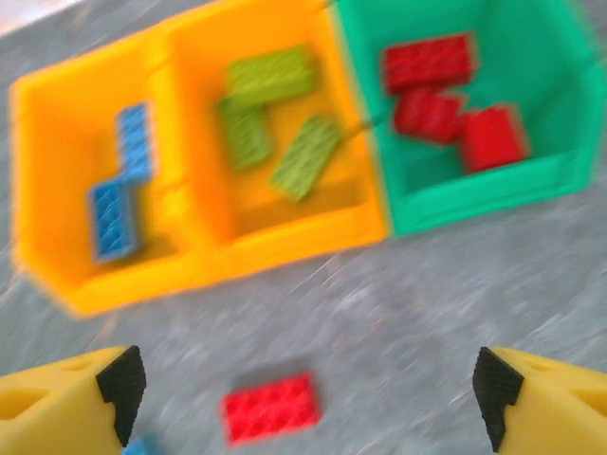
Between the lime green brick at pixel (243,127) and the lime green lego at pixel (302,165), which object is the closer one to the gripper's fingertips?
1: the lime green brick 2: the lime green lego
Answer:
2
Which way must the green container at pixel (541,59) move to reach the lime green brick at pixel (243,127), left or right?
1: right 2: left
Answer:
2
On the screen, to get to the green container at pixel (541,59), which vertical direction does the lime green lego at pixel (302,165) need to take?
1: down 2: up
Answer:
2
